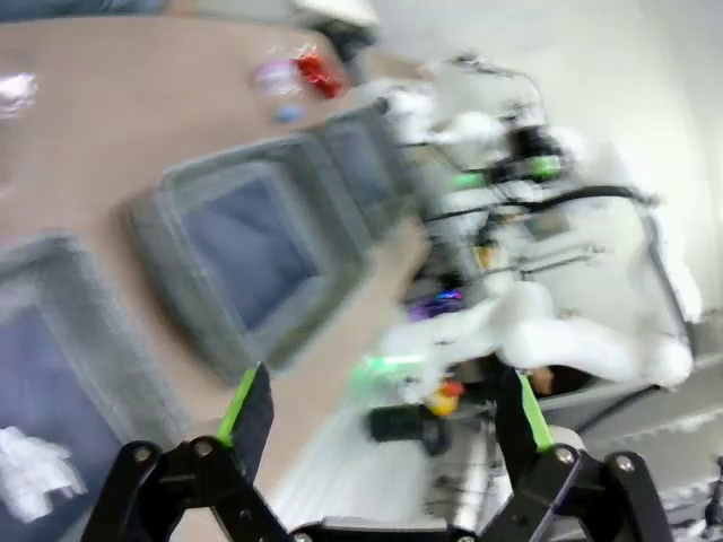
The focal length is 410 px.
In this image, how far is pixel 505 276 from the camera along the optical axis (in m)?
2.291

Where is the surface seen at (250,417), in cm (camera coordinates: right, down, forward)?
(-3.6, 4.3, 11.9)

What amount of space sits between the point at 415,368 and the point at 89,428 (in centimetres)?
75.9

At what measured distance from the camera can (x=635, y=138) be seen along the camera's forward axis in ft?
8.735

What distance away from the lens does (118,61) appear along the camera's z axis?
1.232 ft

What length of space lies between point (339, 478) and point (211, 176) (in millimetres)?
589

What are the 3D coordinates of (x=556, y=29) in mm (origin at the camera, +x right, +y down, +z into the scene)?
(1479, -1936, 2536)

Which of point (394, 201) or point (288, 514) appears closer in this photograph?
point (288, 514)

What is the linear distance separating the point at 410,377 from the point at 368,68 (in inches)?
53.37

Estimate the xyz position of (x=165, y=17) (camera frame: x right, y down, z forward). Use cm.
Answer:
(-28.8, -37.5, 45.4)

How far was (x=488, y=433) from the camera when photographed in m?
1.150

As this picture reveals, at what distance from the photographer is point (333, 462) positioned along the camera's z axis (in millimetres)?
730

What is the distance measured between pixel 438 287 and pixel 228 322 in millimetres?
1836

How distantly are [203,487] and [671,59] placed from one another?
3.656 meters

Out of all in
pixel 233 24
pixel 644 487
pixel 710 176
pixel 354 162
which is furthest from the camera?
pixel 710 176

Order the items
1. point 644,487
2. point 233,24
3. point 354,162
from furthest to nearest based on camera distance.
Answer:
point 354,162
point 233,24
point 644,487

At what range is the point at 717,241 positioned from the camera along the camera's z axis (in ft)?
8.669

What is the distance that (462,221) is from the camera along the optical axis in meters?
1.910

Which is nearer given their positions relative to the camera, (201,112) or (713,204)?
(201,112)

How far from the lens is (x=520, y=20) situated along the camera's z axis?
2609 millimetres

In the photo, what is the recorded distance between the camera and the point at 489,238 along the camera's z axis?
221.1 cm

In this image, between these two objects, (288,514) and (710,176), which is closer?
(288,514)

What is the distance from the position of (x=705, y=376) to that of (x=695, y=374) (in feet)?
0.348
